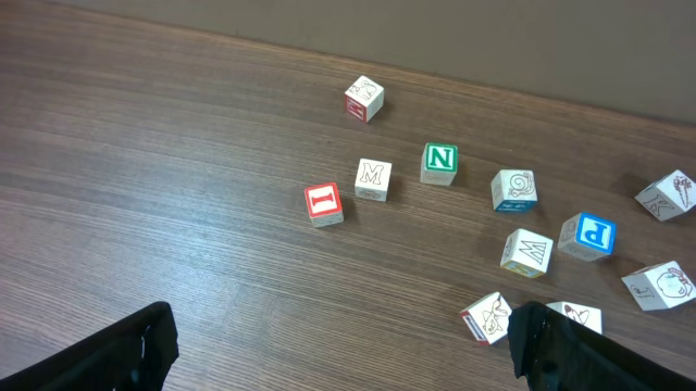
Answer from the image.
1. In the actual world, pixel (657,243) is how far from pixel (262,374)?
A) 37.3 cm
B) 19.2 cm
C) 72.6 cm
A
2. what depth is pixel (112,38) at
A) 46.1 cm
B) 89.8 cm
A
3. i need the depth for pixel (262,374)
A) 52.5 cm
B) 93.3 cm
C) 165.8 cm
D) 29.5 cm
D
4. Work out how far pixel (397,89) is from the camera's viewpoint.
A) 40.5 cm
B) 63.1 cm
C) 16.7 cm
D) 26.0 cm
A
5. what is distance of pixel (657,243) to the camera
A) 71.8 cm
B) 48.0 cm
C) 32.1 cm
C
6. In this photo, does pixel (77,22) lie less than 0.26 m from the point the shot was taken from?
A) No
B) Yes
A
